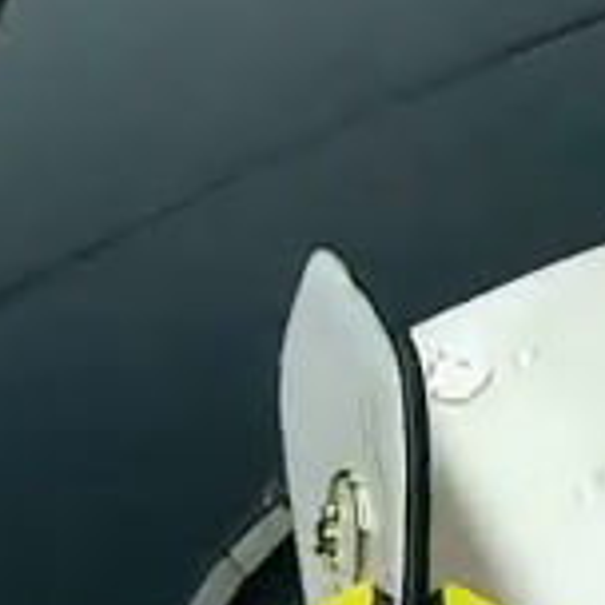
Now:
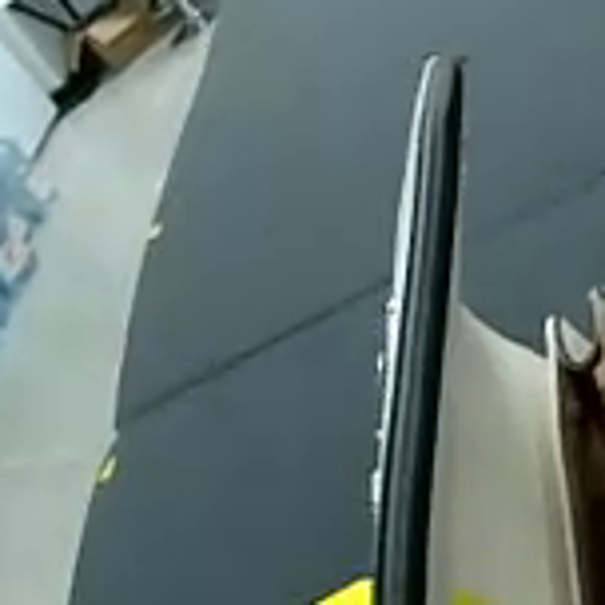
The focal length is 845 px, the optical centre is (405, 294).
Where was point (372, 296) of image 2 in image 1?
[148, 229]
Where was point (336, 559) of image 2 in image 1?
[114, 500]
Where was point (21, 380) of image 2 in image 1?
out of view
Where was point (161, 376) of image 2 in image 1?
out of view
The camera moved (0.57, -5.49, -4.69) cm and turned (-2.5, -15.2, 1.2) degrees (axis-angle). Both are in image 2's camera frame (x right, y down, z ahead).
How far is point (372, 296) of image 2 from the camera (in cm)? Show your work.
Same point in image 1: (148, 229)
Lens distortion: too large to triangulate
Depth by eye ~ 49.8 cm
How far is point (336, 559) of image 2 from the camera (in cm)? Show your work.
Same point in image 1: (114, 500)
Lens distortion: too large to triangulate
Depth by eye ~ 37.3 cm
